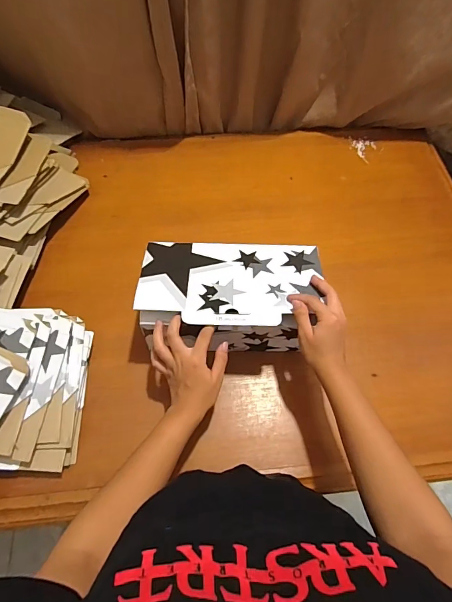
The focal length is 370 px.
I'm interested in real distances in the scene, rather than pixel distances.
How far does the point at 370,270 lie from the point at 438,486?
971 millimetres

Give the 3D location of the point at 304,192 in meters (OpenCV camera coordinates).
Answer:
(0.171, -0.238, 0.820)

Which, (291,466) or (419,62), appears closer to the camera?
(291,466)

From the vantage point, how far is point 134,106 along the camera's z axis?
2.642 ft

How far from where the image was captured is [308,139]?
2.875 feet

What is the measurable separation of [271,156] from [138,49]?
1.115 ft

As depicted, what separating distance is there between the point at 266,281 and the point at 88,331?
0.966 feet

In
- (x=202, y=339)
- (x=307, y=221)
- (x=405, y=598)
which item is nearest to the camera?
(x=405, y=598)

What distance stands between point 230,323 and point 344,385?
168 mm

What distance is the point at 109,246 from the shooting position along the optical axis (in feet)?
2.425

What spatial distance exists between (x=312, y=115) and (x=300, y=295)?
21.80 inches

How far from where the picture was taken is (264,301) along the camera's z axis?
1.762ft

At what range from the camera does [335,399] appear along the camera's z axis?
459mm

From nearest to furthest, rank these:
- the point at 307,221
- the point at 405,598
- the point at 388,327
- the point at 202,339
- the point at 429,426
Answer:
the point at 405,598 → the point at 202,339 → the point at 429,426 → the point at 388,327 → the point at 307,221

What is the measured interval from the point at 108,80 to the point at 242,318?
1.845ft

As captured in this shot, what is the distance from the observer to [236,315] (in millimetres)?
522

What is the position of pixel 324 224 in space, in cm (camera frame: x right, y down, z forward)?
(20.4, -15.9, 78.1)

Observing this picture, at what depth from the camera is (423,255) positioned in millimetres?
749

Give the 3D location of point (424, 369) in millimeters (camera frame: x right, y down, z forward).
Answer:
(330, 113, 624)

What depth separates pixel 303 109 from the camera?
2.833 feet

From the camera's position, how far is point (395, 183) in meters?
0.831

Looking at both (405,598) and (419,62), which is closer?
(405,598)

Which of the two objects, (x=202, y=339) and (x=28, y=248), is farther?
(x=28, y=248)
